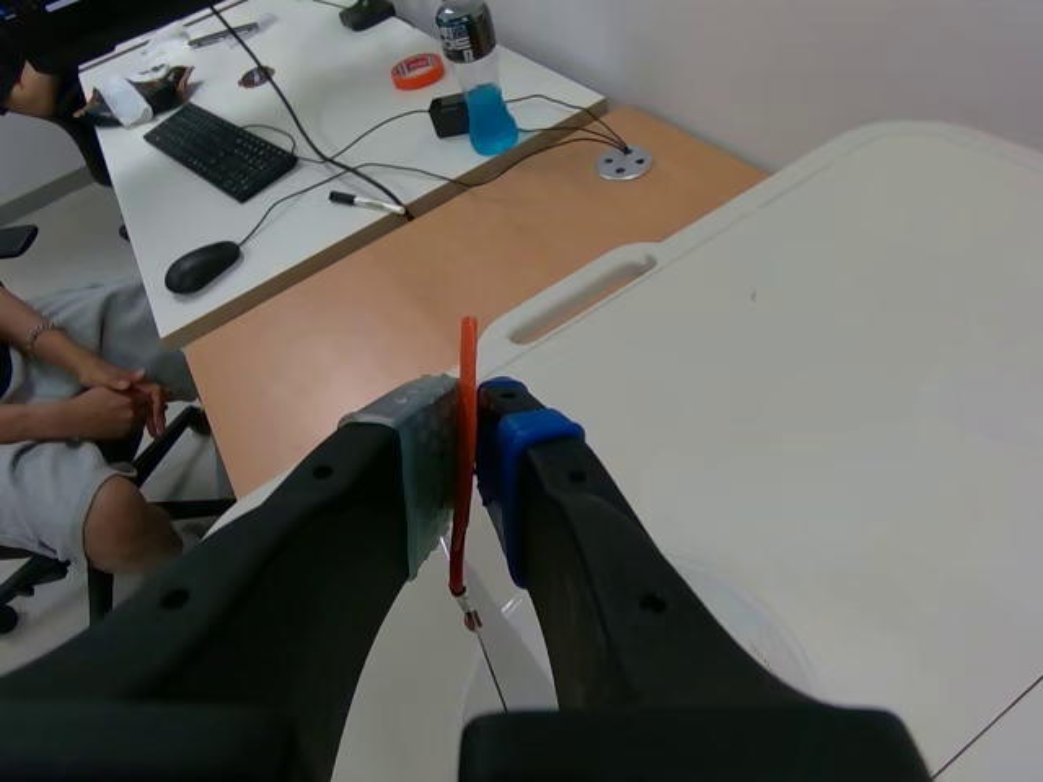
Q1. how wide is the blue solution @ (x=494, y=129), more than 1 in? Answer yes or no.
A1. yes

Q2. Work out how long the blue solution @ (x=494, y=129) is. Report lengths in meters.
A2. around 0.088 m

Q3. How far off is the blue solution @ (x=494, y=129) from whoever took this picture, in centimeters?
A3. around 87.6 cm

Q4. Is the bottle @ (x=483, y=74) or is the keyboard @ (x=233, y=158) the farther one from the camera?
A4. the keyboard

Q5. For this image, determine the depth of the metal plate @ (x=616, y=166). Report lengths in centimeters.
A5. around 82.6 cm

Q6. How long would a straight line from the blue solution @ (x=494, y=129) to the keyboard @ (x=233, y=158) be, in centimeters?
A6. around 43.9 cm

